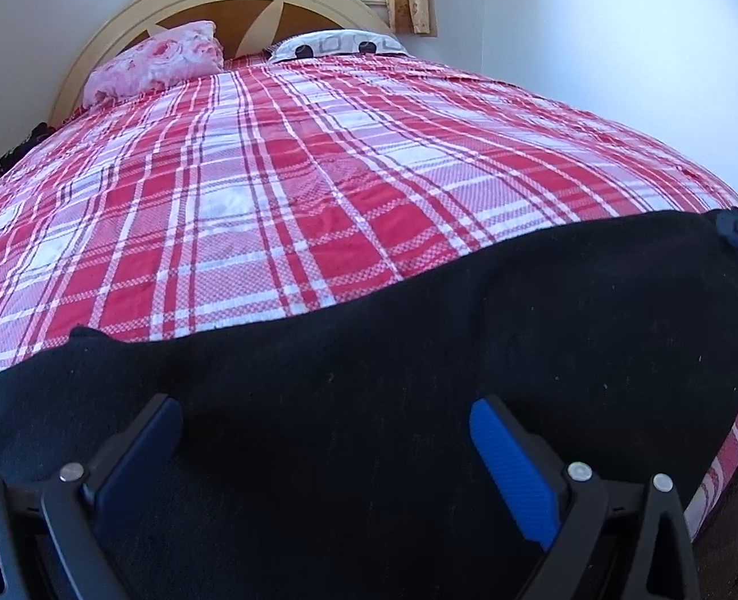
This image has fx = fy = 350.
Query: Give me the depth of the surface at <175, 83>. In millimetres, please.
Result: Approx. 880 mm
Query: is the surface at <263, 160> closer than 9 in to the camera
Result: No
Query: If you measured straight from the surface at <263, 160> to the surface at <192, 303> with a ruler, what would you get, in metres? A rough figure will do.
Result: Approx. 0.19 m
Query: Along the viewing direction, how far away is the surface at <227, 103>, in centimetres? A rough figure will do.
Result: Approx. 56 cm
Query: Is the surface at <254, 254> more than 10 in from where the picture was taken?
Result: No
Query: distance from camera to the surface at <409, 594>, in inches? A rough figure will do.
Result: Approx. 3 in
